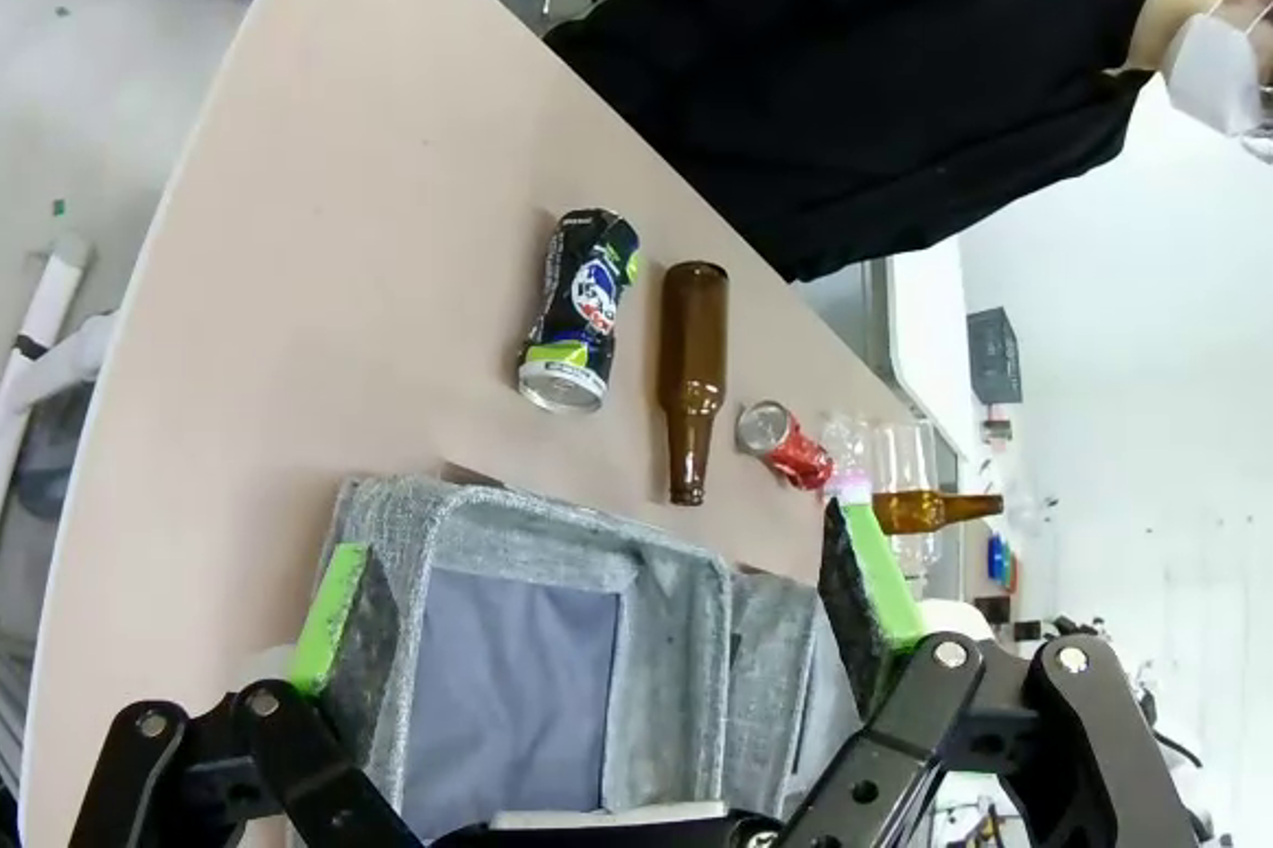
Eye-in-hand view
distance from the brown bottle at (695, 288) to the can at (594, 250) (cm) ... 14.2
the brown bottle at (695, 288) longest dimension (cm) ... 19.3
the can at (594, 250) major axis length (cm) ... 13.5
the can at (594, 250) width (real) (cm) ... 4.7
